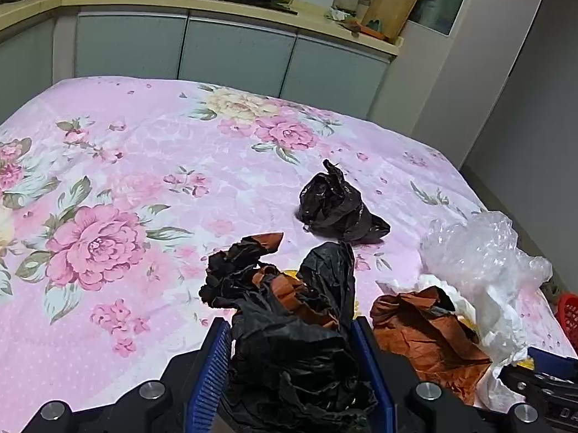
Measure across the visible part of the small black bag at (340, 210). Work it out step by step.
Actual span ≈ 5.3 cm
Endpoints: (314, 234), (360, 194)
Apparent span = √((360 − 314)² + (234 − 194)²) = 61 px
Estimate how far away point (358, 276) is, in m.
0.266
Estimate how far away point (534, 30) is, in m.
1.534
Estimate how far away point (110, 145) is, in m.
0.294
